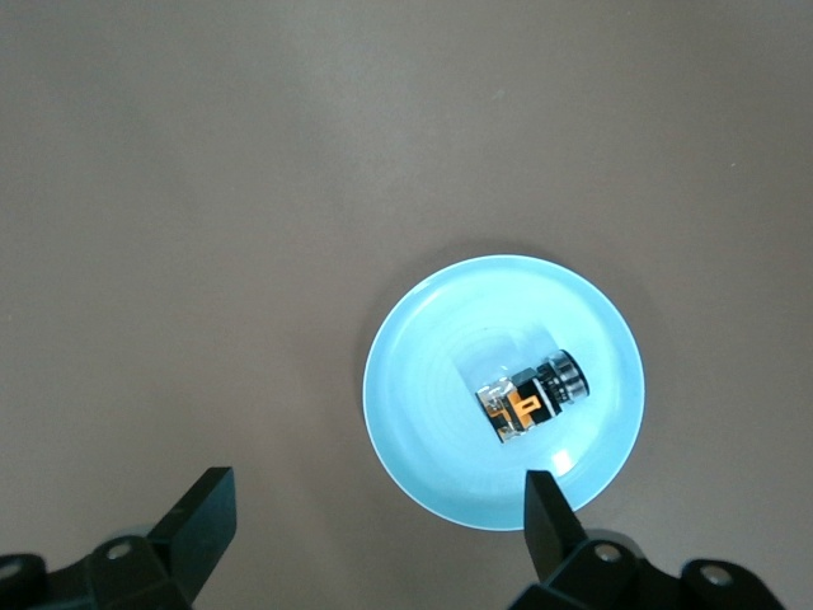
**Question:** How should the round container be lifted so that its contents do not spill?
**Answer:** Grip the rim and keep it level.

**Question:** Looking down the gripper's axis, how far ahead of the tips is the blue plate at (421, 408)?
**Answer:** Roughly 7.0 inches.

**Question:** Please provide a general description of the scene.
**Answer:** A round, light blue dish rests on a plain greyish-brown surface. A small component with black, orange, clear and metallic parts lies inside it. Two dark gripper fingers extend into view from the bottom edge.

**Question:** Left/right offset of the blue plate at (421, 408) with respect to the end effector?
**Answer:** 0.7 inches to the right.

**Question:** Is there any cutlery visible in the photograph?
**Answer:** No, there is none.

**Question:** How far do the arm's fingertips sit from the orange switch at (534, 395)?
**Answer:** Roughly 6.7 inches.

